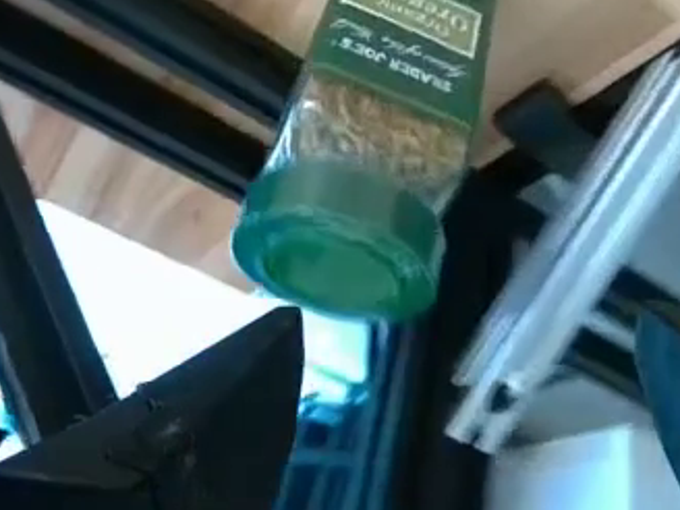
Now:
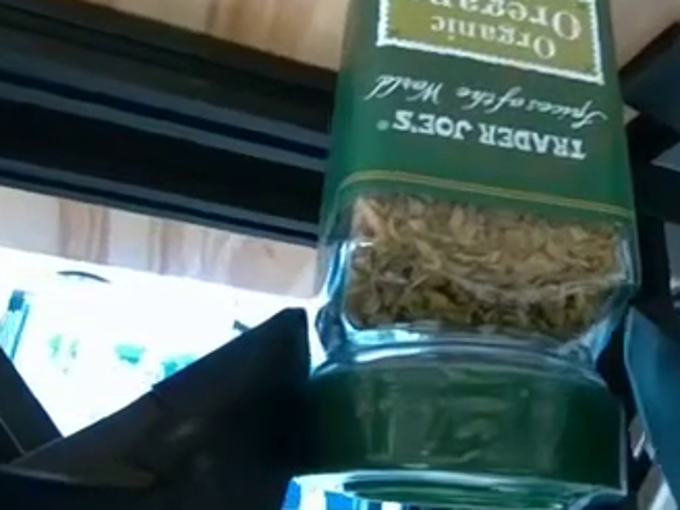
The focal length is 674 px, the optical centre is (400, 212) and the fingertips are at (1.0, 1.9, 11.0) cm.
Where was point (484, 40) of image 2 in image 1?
[405, 16]
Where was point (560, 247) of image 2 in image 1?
[424, 134]
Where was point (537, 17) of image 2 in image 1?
[442, 14]
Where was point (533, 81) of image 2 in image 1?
[430, 45]
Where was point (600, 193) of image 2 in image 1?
[453, 110]
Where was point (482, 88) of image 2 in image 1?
[397, 40]
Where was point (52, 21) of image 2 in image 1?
out of view
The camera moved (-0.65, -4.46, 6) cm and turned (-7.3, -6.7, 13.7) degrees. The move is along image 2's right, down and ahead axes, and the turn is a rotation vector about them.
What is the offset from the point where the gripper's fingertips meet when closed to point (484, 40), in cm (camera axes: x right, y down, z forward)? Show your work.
In image 1: (405, 16)
Lens distortion: small
With the camera's turn undone = (405, 16) rotated by (7.3, 6.7, -13.7) degrees = (426, -86)
Shift in y = -86 - 40 = -126 px
Pixels from centre = -86 - 212 = -298 px
Depth = (focal length · move down - pixels from centre · move ahead) / shift = (674 · (-4.46) - (-298) · 6) / (-126) = (-3006.04 - (-1788)) / (-126) = -1218.04 / (-126) = 9.7 cm
Right of the camera = (x - centre x) · depth / focal length = (484 - 400) · 9.7 / 674 = 1.2 cm
Down from the camera = (y - centre y) · depth / focal length = (40 - 212) · 9.7 / 674 = -2.5 cm
From the fingertips = (right, down, depth) - fingertips = (1.2, -2.5, 9.7) - (1.0, 1.9, 11.0) = (0.2, -4.4, -1.3) cm
If I closed now, would that point be between the fingertips? no
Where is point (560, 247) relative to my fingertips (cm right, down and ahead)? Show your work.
In image 1: (424, 134)
Lens distortion: small
With the camera's turn undone = (424, 134) rotated by (7.3, 6.7, -13.7) degrees = (474, 32)
Shift in y = 32 - 247 = -215 px
Pixels from centre = 32 - 212 = -180 px
Depth = (focal length · move down - pixels from centre · move ahead) / shift = (674 · (-4.46) - (-180) · 6) / (-215) = (-3006.04 - (-1080)) / (-215) = -1926.04 / (-215) = 9.0 cm
Right of the camera = (x - centre x) · depth / focal length = (560 - 400) · 9.0 / 674 = 2.1 cm
Down from the camera = (y - centre y) · depth / focal length = (247 - 212) · 9.0 / 674 = 0.5 cm
From the fingertips = (right, down, depth) - fingertips = (2.1, 0.5, 9.0) - (1.0, 1.9, 11.0) = (1.1, -1.4, -2.0) cm
If I closed now, would that point be between the fingertips? no
